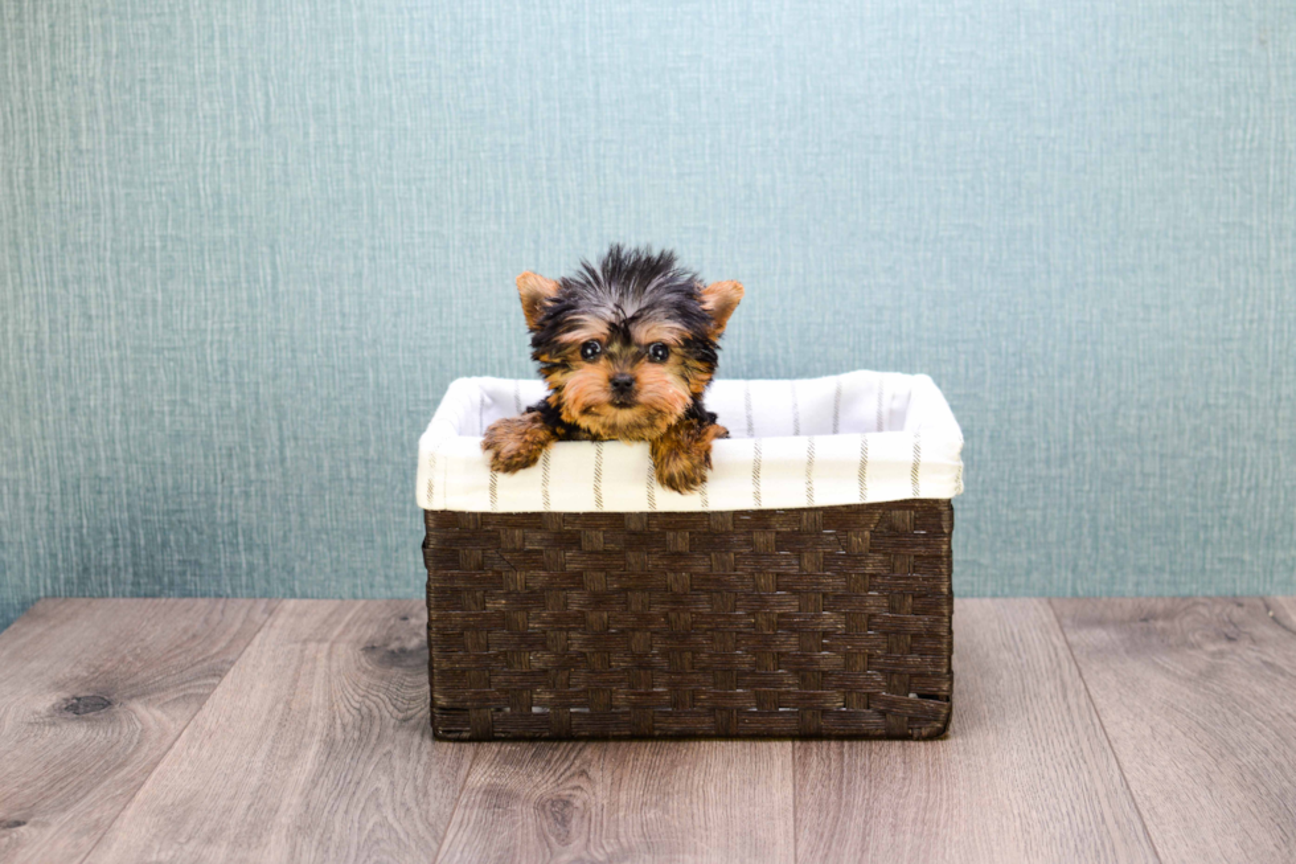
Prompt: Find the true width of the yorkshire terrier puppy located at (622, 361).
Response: 5.6 inches

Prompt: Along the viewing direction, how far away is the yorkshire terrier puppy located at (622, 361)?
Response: 39.4 inches

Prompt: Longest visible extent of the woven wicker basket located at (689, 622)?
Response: 12.2 inches

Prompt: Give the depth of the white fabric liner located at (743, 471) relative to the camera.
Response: 40.7 inches

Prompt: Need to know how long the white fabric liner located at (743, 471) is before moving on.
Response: 12.4 inches

